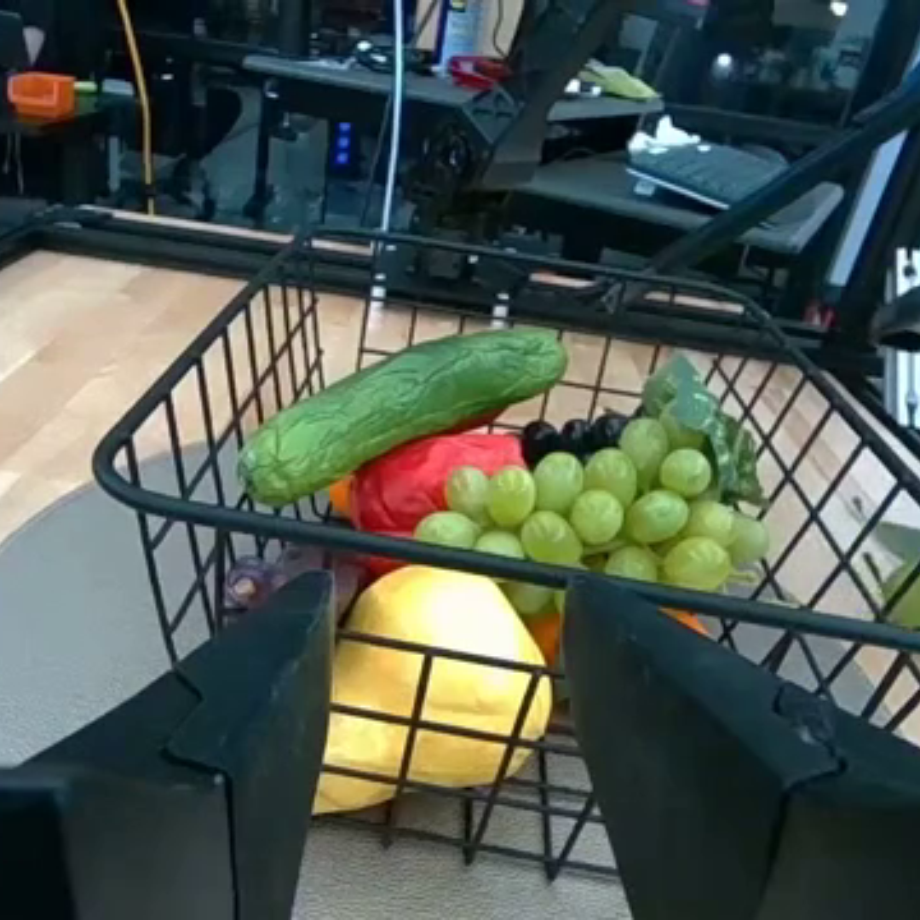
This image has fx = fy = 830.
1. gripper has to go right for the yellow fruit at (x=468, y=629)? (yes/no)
Yes.
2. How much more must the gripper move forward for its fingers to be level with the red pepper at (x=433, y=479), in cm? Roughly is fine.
22 centimetres in the pointing direction.
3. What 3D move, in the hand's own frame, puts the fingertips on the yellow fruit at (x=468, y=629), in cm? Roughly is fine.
You'd move 2 centimetres right, 8 centimetres down and 13 centimetres forward.
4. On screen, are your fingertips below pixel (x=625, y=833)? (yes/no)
No.
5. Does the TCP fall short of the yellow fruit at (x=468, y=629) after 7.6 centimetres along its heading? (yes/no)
Yes.
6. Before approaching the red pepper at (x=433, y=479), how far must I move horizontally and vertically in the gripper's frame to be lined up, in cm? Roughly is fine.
Aligning the claw with the red pepper at (x=433, y=479) in gripper coordinates takes 1 centimetre right and 6 centimetres down.
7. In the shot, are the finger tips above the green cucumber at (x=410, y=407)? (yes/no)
No.
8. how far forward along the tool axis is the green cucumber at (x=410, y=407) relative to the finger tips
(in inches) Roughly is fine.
9 inches forward.
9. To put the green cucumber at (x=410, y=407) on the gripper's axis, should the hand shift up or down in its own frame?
Move the gripper down.
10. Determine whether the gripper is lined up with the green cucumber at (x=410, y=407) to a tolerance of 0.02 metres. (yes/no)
No.
